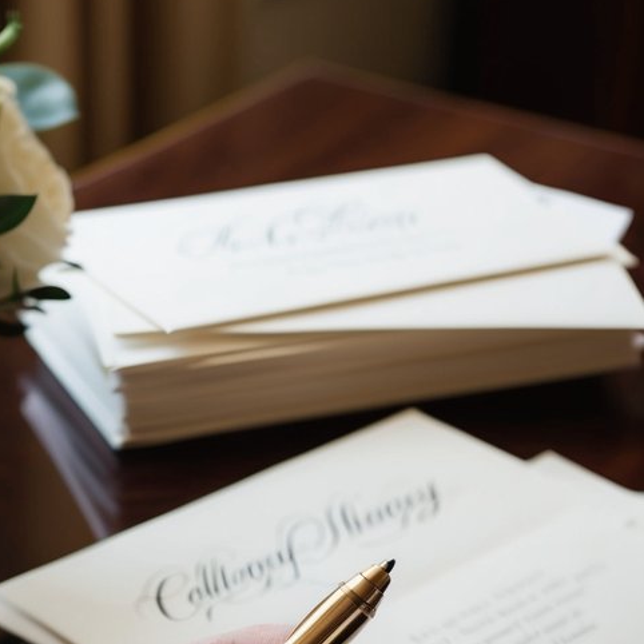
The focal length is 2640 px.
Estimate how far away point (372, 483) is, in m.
0.875
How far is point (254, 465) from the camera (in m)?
0.897
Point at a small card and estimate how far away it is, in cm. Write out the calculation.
Pixel: (328, 238)
Opposite edges: (79, 263), (591, 219)
Apparent size = sqrt((591 - 79)**2 + (263 - 219)**2) = 514 px
Actual size ~ 19.0 cm
Distance from the camera = focal length * actual size / apparent size = 2640 * 19.0 / 514 = 97.6 cm
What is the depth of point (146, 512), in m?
0.871
